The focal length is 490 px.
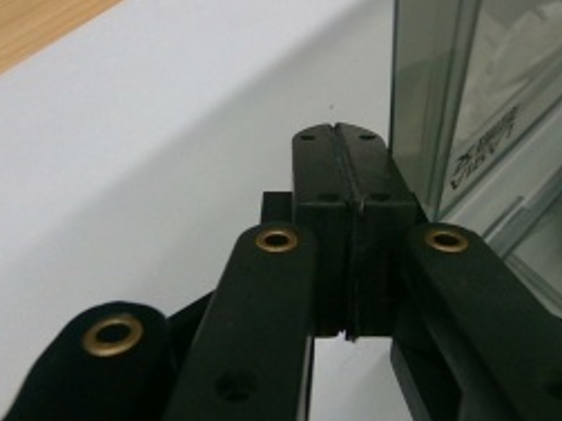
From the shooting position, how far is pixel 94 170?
0.632 ft

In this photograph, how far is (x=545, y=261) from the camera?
0.171 m

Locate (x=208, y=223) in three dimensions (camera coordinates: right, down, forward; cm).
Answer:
(-2.7, 0.5, 18.2)

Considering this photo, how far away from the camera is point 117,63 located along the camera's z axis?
214mm

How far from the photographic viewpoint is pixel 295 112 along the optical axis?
7.95 inches

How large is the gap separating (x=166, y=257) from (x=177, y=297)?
16mm

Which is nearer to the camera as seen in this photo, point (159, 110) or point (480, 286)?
point (480, 286)

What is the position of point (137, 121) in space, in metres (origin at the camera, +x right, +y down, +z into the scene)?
(-0.060, -0.037, 0.202)

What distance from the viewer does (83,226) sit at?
18.3 cm

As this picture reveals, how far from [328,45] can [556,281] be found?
0.134 metres

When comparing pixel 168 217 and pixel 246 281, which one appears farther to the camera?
pixel 168 217

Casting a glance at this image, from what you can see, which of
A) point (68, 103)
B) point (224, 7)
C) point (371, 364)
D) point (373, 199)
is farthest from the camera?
point (224, 7)

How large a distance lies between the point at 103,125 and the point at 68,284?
0.067m

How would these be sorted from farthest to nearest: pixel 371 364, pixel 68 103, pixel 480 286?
pixel 68 103, pixel 371 364, pixel 480 286

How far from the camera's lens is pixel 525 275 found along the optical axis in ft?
0.554

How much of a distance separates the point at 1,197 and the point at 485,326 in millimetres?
186

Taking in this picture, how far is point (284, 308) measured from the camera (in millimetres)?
65

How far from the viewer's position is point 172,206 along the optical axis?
0.610 feet

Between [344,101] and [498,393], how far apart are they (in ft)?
0.543

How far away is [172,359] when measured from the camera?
0.065 meters

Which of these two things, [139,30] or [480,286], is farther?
[139,30]

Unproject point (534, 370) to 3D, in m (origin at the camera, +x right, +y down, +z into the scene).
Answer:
(0.028, 0.018, 0.053)
